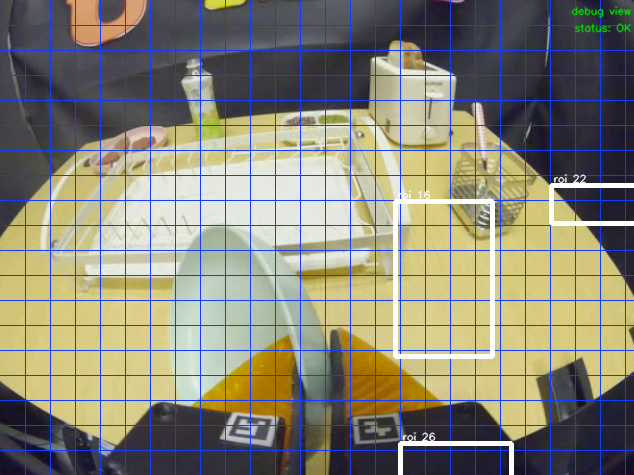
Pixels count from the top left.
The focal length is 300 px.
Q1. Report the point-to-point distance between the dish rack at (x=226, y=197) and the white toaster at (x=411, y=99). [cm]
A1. The distance is about 40.3 cm.

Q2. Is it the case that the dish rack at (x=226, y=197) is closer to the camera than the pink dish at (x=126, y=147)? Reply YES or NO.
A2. YES

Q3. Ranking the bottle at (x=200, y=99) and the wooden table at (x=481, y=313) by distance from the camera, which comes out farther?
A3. The more distant is the bottle.

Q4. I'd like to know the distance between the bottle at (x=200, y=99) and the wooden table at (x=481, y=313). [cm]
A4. Roughly 64.4 cm.

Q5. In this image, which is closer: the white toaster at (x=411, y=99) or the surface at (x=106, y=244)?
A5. The surface at (x=106, y=244), by the look of it.

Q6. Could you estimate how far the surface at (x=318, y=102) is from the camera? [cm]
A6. The surface at (x=318, y=102) sits about 78.1 cm away.

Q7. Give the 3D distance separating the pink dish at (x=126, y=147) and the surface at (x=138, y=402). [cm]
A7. My estimate is 71.0 cm.

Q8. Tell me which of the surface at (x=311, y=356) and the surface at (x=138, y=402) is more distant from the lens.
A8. The surface at (x=138, y=402) is more distant.

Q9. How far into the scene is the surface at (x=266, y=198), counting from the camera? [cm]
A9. 45.5 cm or so.

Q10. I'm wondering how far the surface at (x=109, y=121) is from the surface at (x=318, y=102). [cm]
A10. About 69.2 cm, straight-line.

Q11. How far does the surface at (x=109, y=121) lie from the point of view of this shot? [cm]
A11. The camera is 72.4 cm from the surface at (x=109, y=121).

